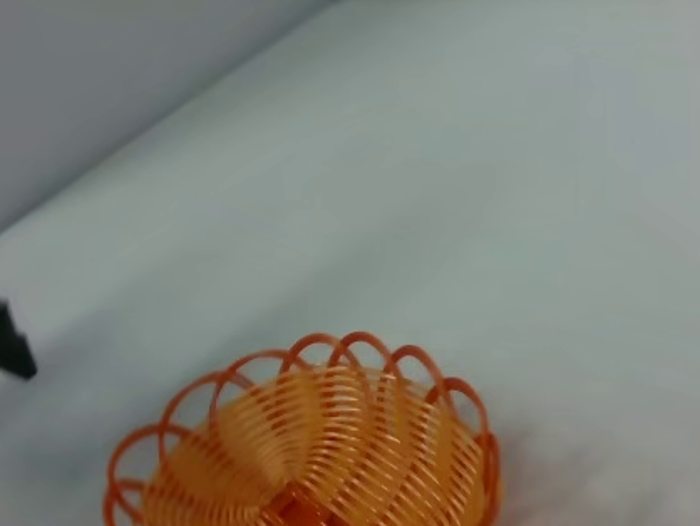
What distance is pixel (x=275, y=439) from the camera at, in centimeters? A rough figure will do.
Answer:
41 centimeters.
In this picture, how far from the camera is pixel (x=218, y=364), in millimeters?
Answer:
512 millimeters.
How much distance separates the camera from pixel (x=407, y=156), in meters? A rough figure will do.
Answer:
0.61 meters.
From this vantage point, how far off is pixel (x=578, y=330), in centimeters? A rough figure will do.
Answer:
40 centimeters.
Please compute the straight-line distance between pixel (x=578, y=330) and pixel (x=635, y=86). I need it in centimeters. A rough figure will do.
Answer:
20 centimeters.
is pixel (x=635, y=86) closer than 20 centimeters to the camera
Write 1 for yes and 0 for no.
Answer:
0
